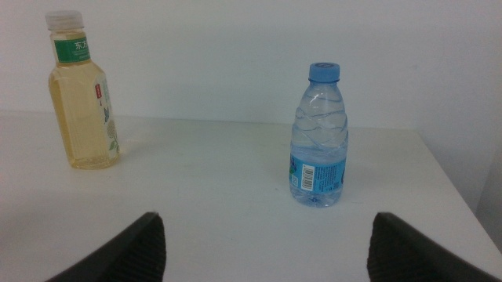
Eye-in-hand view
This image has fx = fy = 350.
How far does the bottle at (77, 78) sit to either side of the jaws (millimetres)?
225 mm to the left
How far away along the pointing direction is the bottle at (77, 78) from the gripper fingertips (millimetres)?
344 mm
